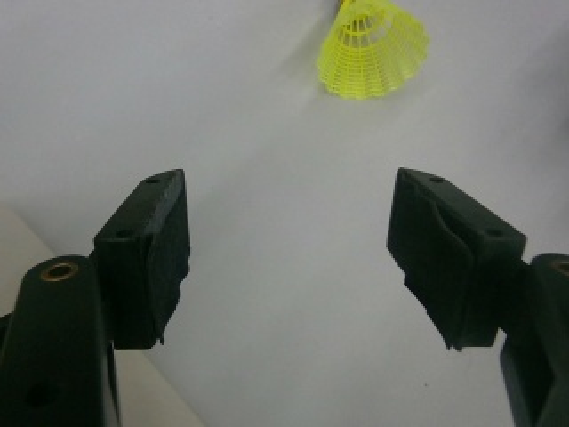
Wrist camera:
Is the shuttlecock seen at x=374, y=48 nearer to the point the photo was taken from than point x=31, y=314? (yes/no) No.
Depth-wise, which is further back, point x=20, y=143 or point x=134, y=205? Point x=20, y=143.
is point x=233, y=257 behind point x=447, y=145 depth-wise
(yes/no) No.
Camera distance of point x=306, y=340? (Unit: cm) Approximately 22.7 cm.
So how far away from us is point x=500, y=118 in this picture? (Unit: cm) Approximately 27.9 cm.
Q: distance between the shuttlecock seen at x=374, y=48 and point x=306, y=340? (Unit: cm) Approximately 19.4 cm.
